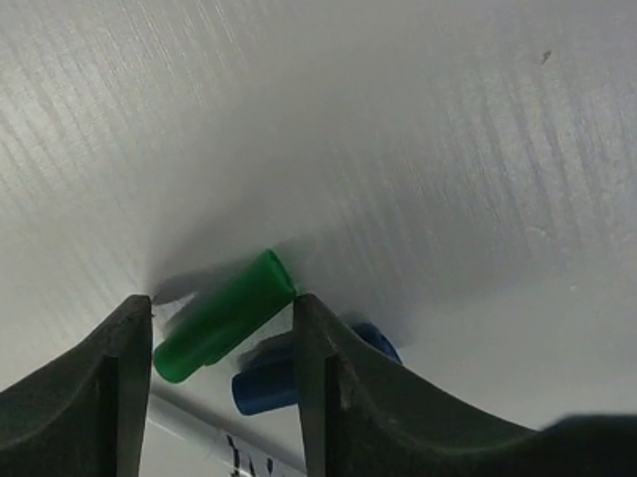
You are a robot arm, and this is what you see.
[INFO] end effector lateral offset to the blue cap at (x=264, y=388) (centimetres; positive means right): 1.0
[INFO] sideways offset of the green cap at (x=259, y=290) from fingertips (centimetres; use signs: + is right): 0.9
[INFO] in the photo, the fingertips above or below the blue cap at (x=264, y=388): above
